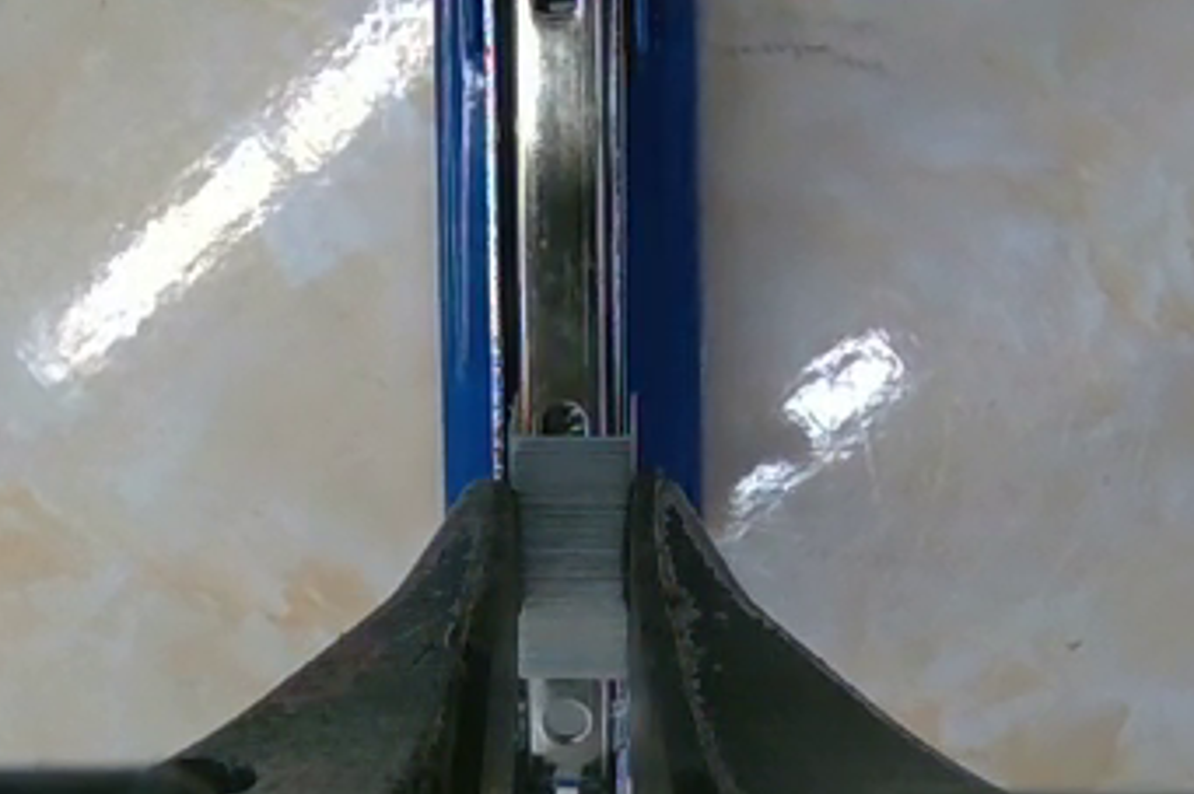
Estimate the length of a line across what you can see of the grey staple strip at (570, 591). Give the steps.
Actual span ≈ 2.6 cm
Edge pixels: (570, 438), (570, 676)
Span in pixels = 676 - 438 = 238 px
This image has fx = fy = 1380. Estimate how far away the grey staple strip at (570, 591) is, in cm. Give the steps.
Depth = focal length · actual span / span in pixels = 1380 · 2.6 / 238 = 15.1 cm
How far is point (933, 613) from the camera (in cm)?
20.0
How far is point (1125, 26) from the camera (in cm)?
17.9
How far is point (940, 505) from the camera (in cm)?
19.6
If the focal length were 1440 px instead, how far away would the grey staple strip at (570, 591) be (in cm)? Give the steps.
Depth = focal length · actual span / span in pixels = 1440 · 2.6 / 238 = 15.7 cm
